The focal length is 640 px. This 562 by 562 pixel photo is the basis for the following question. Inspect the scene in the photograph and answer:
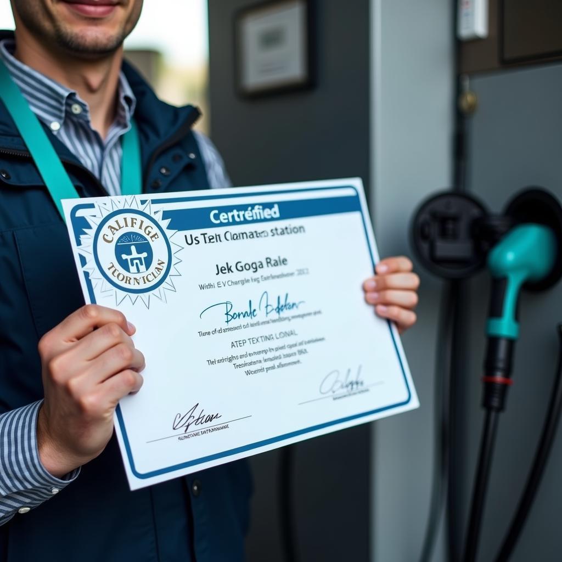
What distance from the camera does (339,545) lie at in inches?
54.6

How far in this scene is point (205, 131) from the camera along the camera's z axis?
6.21 meters

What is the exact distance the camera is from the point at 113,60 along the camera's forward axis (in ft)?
3.33

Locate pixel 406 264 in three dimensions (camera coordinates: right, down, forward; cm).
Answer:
(20, -3, 104)

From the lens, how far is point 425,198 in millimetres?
1329

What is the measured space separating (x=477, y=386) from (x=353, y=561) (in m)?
0.45

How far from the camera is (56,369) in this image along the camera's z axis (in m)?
0.69

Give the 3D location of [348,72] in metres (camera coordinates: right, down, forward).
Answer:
(0.14, -0.43, 1.32)

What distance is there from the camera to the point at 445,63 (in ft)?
4.36

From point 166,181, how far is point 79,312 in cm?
34

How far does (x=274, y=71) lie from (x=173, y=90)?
9333 mm

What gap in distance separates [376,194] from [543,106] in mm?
338

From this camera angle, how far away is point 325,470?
1427mm

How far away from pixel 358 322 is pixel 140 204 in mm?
381

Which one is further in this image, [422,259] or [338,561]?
[338,561]

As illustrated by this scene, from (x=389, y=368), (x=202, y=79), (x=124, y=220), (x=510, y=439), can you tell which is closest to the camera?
(x=124, y=220)

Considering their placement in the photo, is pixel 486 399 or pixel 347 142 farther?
pixel 347 142

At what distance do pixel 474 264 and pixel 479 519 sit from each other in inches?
17.6

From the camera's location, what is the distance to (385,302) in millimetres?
1012

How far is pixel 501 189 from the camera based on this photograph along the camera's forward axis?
1259mm

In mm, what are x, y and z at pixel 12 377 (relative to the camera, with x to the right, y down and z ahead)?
(-351, 127, 843)

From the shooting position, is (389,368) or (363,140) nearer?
(389,368)

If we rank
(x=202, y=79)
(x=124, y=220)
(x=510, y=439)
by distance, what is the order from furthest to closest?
1. (x=202, y=79)
2. (x=510, y=439)
3. (x=124, y=220)
